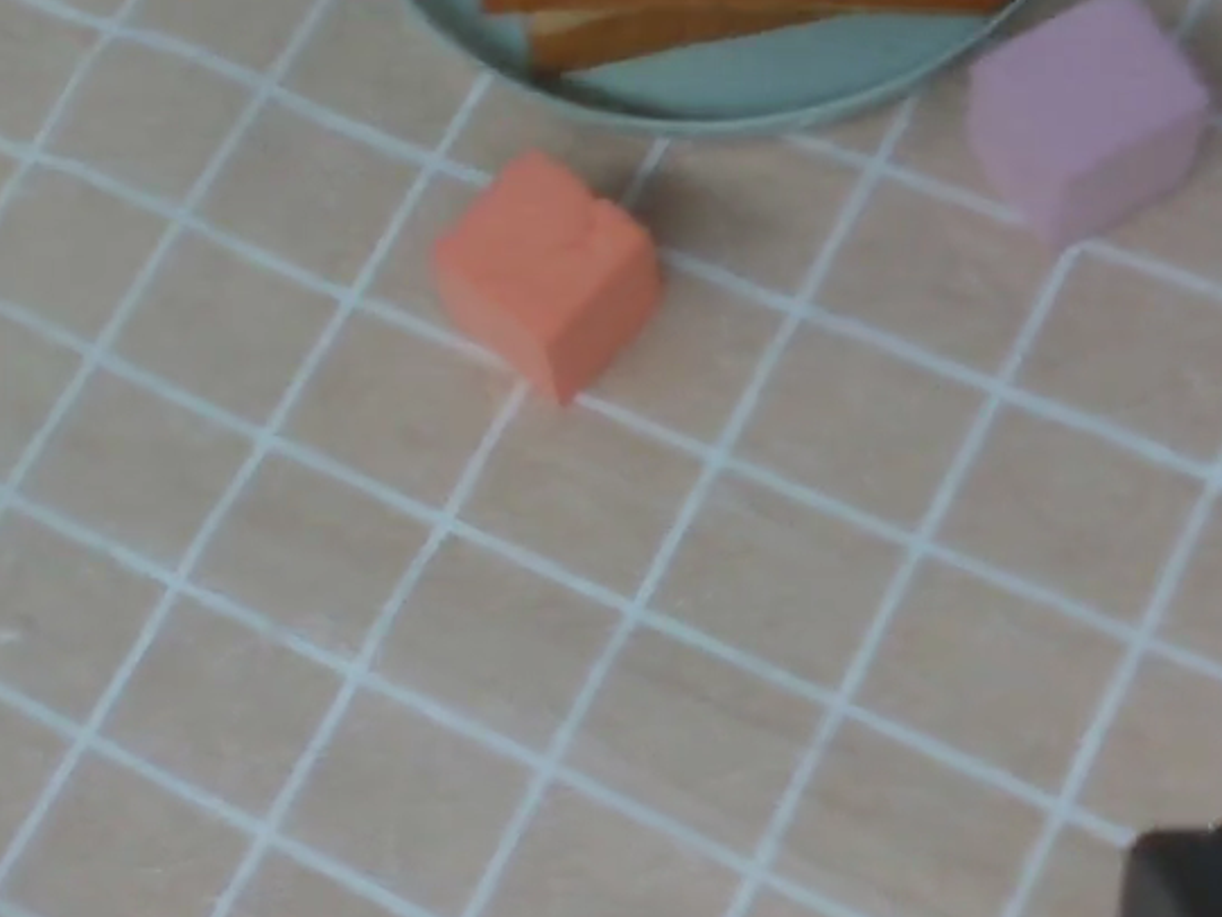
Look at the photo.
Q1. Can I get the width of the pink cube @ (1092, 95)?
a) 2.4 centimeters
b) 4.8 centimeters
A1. b

